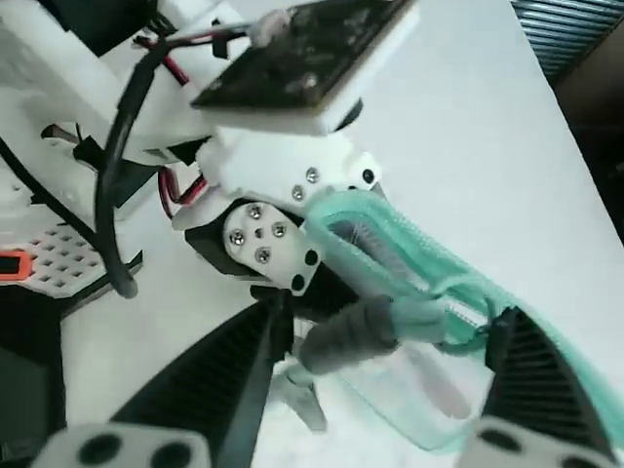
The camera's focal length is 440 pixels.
The segment joining the surface at (595, 451) and the surface at (45, 364) has a length of 12 inches.
The surface at (526, 453) sits 3 inches from the camera.
From the viewpoint of this photo, the surface at (39, 363) is 11 inches away.
The surface at (87, 366) lies at roughly 11 inches from the camera.
In this image, the depth of the surface at (595, 451) is roughly 3 inches.
Of the surface at (135, 366) and the surface at (443, 142), the one with the larger depth is the surface at (443, 142).
